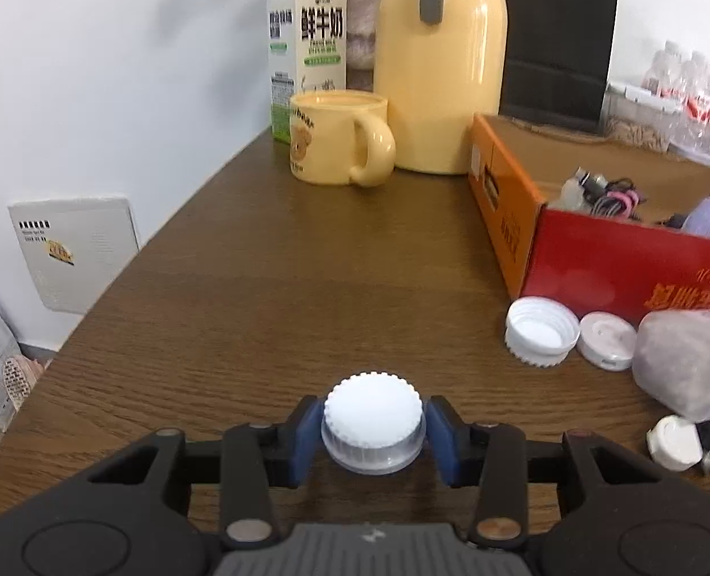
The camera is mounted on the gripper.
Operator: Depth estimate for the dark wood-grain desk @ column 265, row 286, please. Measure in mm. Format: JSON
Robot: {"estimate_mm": 262}
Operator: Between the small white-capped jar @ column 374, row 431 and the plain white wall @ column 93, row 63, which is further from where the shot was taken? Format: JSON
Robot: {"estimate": "plain white wall"}
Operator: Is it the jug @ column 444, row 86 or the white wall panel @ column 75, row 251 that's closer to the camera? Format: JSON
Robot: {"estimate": "jug"}
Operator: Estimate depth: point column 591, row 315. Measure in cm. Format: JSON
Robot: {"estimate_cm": 22.2}
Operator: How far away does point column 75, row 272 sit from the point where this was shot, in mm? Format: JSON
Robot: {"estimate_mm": 904}
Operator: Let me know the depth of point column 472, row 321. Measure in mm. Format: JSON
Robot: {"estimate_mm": 235}
